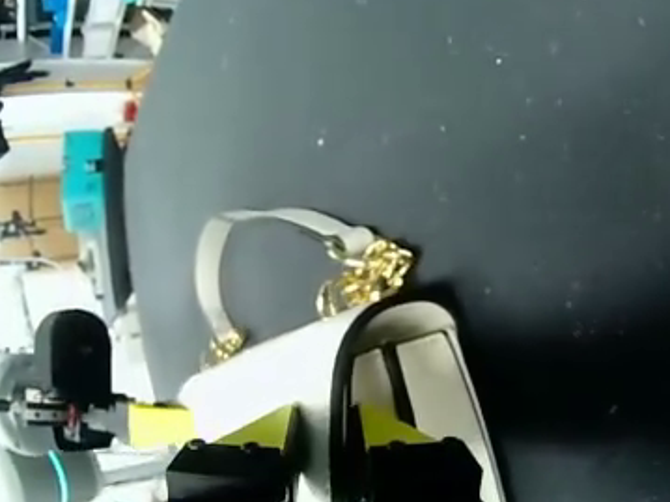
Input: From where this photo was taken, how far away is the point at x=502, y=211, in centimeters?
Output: 10.9 centimeters
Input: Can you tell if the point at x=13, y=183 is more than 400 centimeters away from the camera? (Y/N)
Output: N
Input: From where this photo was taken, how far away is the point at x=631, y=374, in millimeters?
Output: 77 millimeters
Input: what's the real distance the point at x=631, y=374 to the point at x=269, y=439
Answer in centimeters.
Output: 9.4 centimeters
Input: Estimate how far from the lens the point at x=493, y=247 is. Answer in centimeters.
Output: 11.2 centimeters
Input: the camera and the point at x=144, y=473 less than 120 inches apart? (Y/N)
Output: Y
